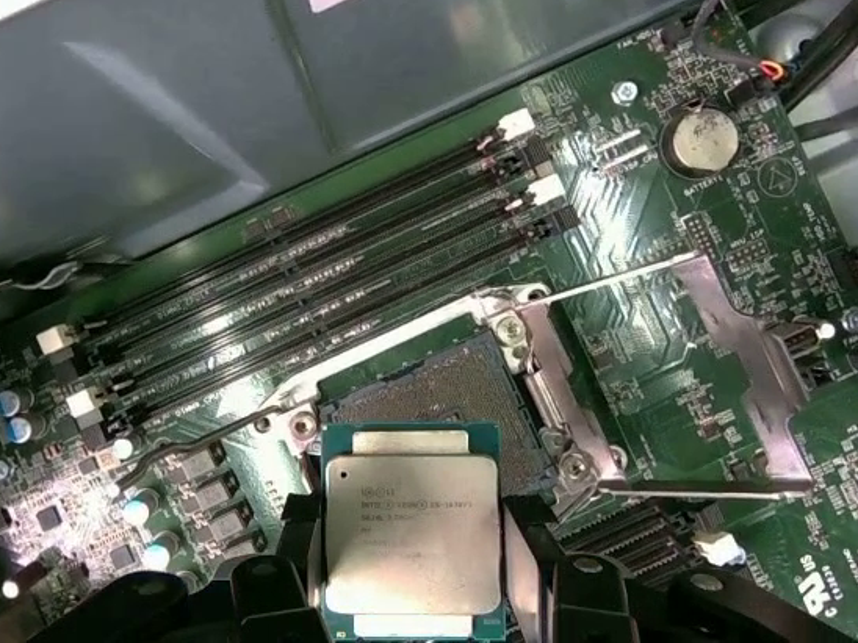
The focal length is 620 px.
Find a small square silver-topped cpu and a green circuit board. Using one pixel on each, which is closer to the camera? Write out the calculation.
Small square silver-topped cpu: pixel (414, 542), depth ≈ 14.3 cm
Green circuit board: pixel (194, 334), depth ≈ 19.3 cm
Comparison: 14.3 < 19.3
Closer to the camera: small square silver-topped cpu
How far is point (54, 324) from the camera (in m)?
0.195
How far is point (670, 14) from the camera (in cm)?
19.1
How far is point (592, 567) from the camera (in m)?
0.107
